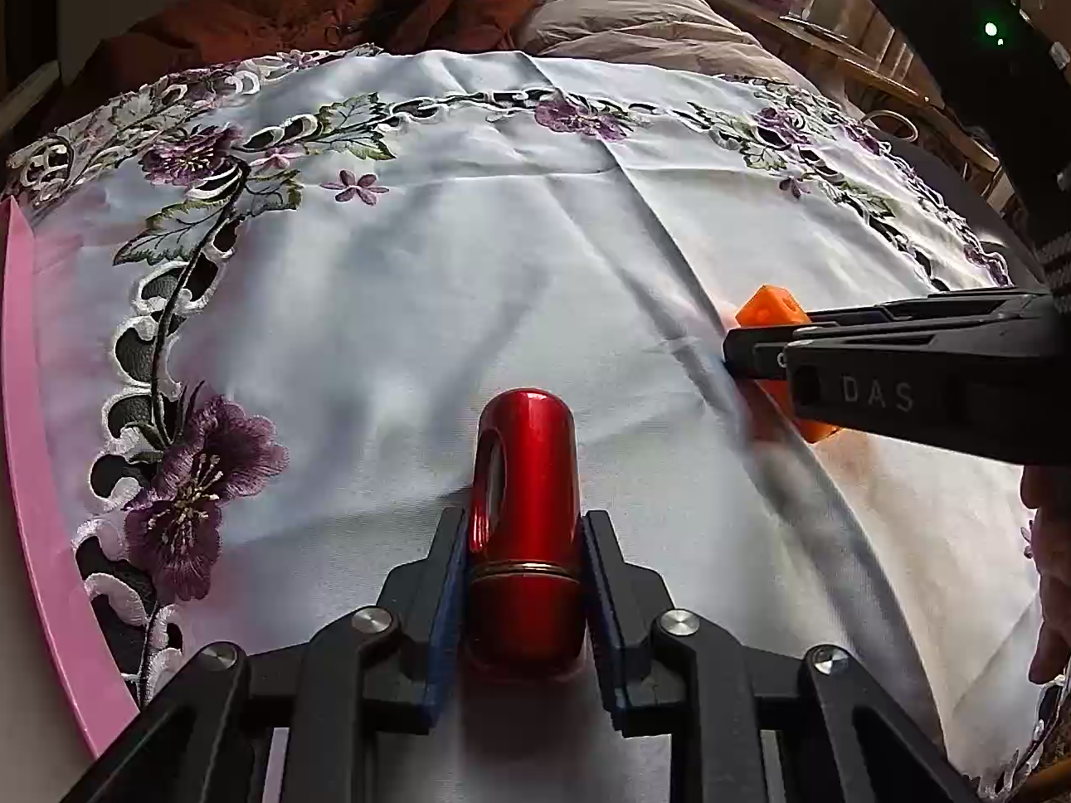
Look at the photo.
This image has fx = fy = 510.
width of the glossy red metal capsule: 2.4 cm.
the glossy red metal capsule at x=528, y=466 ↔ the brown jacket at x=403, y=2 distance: 62.0 cm.
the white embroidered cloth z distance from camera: 19.2 cm.
